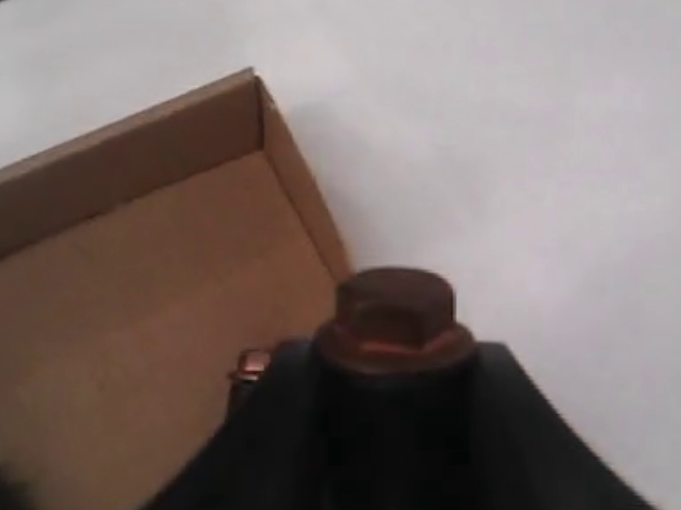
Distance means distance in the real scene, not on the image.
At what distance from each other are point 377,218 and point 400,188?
1.5 centimetres

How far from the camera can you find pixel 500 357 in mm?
110

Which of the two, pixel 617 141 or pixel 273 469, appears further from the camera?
pixel 617 141

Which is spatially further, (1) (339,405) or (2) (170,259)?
(2) (170,259)

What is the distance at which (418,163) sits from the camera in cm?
32.0

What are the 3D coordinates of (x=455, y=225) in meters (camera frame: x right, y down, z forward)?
(0.041, -0.010, 0.312)

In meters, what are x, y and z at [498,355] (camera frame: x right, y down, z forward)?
(0.020, 0.013, 0.111)

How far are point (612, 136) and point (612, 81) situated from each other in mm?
26

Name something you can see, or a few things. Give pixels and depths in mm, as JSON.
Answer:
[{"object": "sleeved bolt", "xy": [389, 316], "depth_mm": 106}]

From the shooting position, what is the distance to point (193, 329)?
0.957 feet

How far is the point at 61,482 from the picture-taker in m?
0.274

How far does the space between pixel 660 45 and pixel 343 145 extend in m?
0.141

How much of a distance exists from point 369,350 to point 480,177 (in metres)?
0.223

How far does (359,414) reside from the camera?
10.3 cm

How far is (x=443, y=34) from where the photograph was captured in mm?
342

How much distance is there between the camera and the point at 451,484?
0.107m

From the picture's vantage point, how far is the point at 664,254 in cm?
31.4

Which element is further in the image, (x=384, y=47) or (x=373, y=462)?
(x=384, y=47)
